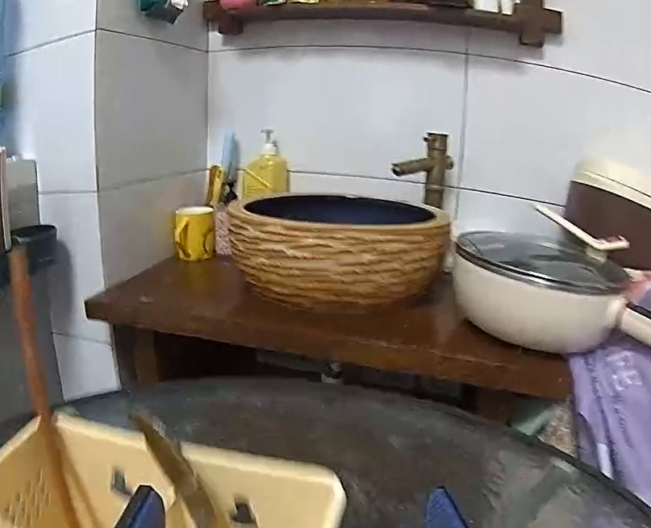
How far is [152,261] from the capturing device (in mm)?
1008

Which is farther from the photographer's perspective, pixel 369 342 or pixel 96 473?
pixel 369 342

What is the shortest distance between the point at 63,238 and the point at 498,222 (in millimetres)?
892

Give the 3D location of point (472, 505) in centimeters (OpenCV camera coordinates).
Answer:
(12.7, 19.7, 36.8)

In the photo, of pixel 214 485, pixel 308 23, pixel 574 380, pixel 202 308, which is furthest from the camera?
pixel 308 23

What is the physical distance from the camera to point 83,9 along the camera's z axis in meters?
0.736

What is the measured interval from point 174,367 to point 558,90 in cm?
96.5

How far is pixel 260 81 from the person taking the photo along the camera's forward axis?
110.8 centimetres

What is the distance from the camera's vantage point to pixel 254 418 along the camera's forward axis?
484 mm

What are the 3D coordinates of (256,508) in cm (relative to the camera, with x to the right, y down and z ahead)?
(-2.7, 9.7, 17.9)

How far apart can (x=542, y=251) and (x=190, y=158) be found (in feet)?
2.559

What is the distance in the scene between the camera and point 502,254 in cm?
69.3

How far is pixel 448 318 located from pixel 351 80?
58.5cm

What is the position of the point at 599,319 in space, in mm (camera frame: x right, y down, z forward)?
(377, 60, 605)

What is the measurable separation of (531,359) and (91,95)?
82.9cm

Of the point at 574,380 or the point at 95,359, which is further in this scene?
the point at 95,359

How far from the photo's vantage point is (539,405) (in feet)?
2.136

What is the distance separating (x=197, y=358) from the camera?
3.072 ft

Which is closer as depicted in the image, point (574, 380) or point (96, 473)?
point (96, 473)

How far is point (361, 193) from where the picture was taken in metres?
1.112

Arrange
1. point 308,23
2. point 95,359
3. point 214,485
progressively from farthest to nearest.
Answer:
point 308,23
point 95,359
point 214,485

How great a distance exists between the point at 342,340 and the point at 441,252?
0.228m

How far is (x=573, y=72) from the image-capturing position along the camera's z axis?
3.017ft
